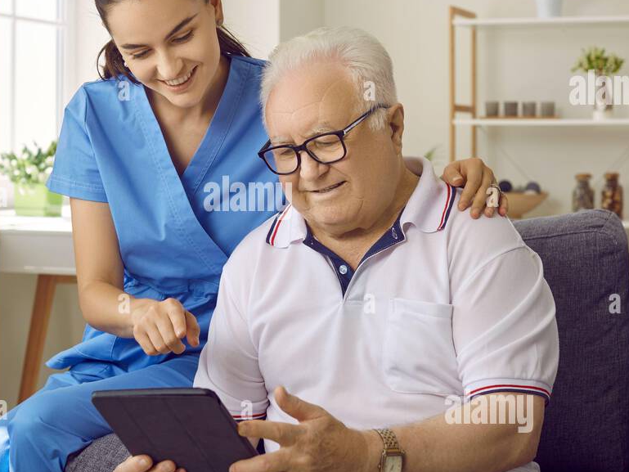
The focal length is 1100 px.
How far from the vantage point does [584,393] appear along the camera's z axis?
1778mm

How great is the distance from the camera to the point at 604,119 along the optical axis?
13.6 ft

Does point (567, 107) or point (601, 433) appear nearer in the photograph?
point (601, 433)

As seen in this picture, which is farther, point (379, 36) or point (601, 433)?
point (379, 36)

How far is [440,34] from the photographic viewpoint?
4567 millimetres

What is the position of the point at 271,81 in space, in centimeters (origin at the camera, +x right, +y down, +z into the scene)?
(-6, -21, 152)

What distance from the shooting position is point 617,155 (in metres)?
4.40

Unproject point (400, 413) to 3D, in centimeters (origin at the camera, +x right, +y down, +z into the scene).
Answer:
(11, 23, 144)

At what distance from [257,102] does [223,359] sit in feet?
1.76

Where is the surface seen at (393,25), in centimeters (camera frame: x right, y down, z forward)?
(33, -88, 463)

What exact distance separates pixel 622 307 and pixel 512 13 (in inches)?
114

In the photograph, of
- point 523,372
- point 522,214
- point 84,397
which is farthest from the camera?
point 522,214

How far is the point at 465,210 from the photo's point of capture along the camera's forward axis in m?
1.49

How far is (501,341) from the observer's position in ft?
4.49

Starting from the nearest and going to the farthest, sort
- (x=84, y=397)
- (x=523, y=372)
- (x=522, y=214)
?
(x=523, y=372) → (x=84, y=397) → (x=522, y=214)

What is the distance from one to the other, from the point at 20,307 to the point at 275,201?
199 centimetres

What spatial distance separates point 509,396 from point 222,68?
835 millimetres

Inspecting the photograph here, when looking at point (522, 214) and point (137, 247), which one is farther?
point (522, 214)

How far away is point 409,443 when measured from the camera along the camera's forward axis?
1316 millimetres

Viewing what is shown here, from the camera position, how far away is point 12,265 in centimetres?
317

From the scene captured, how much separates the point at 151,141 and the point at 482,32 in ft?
9.53

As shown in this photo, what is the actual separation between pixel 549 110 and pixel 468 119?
0.31m

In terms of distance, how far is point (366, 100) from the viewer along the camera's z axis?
1.46m
